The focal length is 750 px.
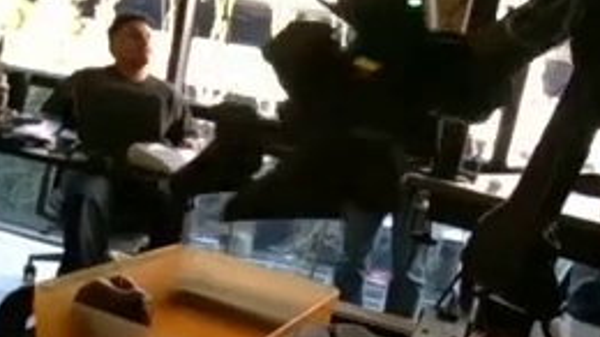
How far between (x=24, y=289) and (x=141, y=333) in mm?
156

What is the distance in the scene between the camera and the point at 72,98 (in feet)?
8.29

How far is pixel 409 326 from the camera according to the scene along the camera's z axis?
2.728 feet

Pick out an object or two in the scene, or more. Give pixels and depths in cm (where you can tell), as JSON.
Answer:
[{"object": "person", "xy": [123, 98], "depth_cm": 242.1}, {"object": "desk before tall bright windows", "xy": [31, 139]}]

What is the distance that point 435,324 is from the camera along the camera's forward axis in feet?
2.77

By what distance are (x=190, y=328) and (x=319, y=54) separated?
1.225ft

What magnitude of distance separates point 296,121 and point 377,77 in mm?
61

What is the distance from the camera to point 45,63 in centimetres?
351.7

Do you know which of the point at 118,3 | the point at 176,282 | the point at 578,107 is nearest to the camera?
the point at 578,107

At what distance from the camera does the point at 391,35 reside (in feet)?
1.66

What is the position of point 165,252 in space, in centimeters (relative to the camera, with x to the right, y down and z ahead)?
(-14.3, 8.9, 77.9)

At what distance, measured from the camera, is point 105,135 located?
2432 mm

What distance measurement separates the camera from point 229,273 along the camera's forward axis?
0.81 metres

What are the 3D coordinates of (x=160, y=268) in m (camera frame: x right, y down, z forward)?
(-0.147, 0.105, 0.770)

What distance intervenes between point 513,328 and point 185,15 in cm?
293.6

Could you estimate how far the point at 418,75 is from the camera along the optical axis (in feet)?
1.71

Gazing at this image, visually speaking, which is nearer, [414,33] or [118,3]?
[414,33]

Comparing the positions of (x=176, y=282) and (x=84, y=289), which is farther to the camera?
(x=176, y=282)
